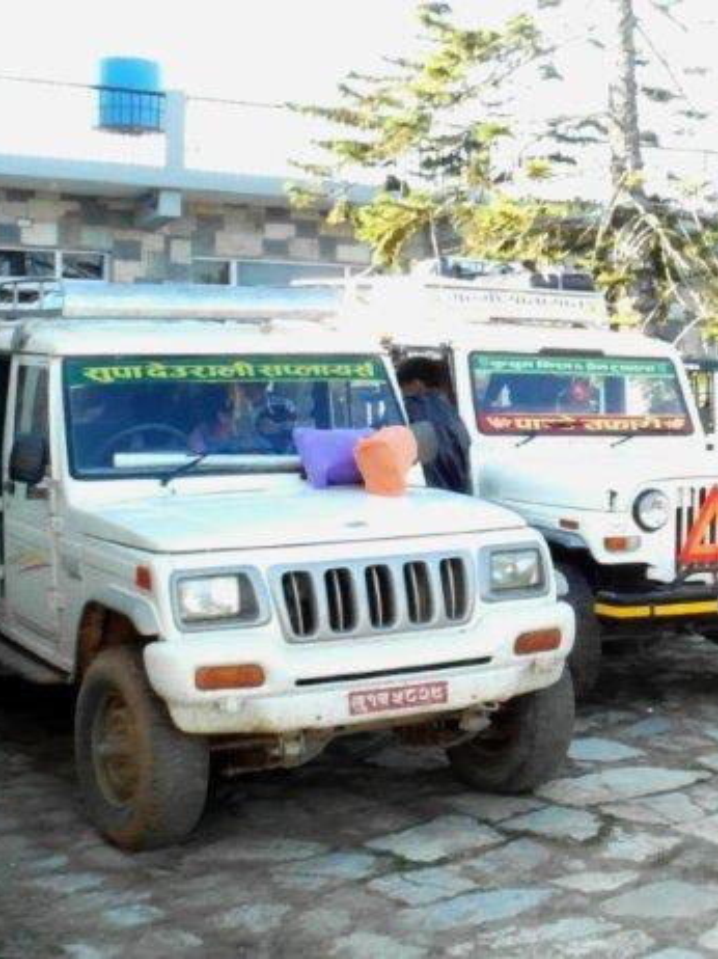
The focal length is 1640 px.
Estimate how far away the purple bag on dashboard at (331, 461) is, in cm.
668.4
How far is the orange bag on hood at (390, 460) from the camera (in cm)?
652.0
